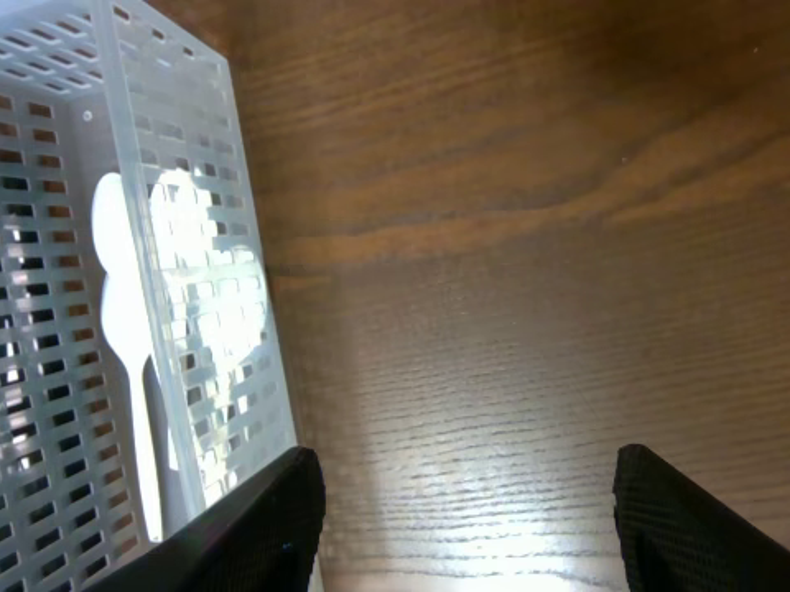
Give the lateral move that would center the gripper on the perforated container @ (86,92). Left by 20.5 centimeters
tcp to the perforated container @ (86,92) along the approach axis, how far About 23.4 centimeters
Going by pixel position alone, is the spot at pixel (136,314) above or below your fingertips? Above
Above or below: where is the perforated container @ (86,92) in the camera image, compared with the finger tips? Above
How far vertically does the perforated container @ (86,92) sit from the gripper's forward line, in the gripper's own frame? Up by 5.1 centimeters
